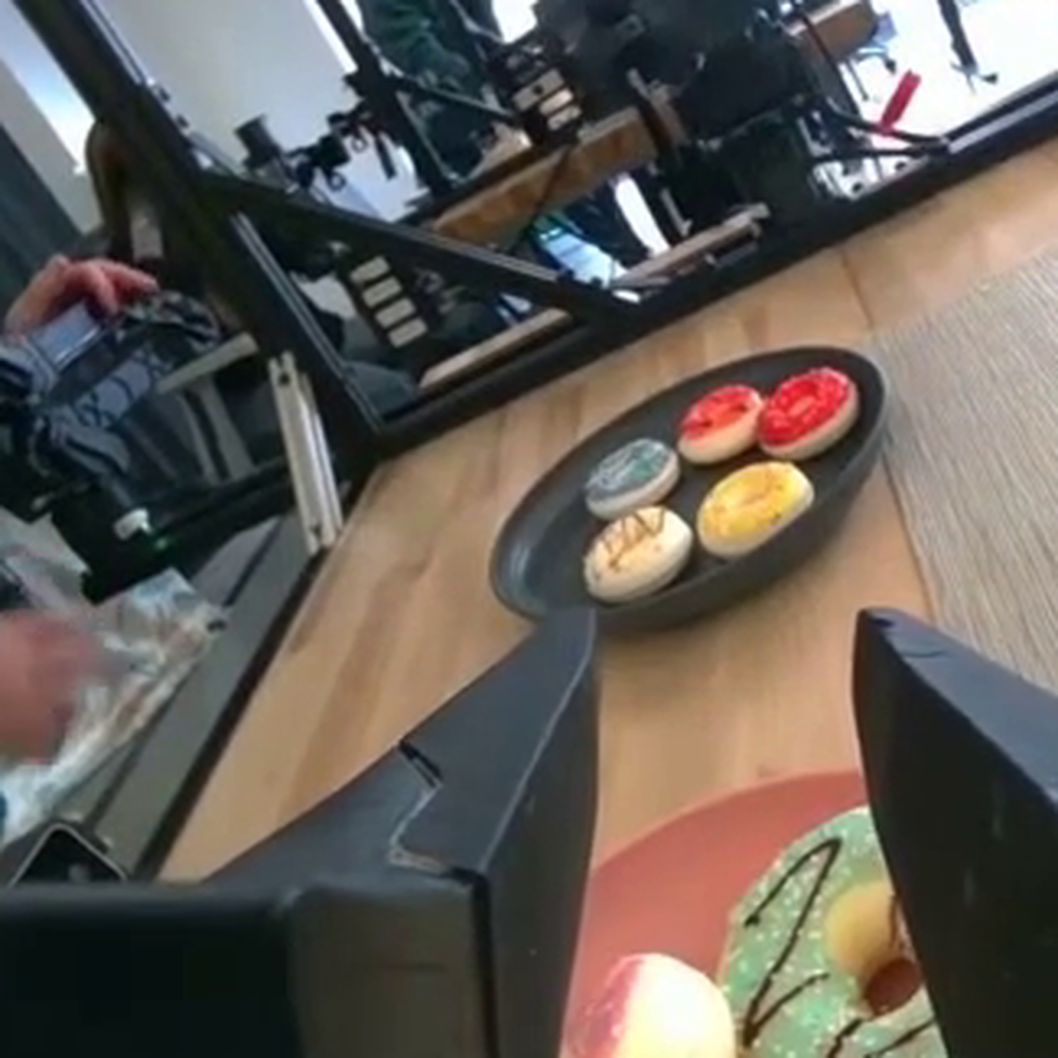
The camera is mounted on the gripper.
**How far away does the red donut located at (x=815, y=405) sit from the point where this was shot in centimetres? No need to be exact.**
about 48cm

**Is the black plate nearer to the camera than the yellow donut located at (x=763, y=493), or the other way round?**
the yellow donut

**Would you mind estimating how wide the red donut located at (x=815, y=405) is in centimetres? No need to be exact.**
about 5cm

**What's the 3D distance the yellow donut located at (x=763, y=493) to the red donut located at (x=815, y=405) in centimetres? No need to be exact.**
about 6cm

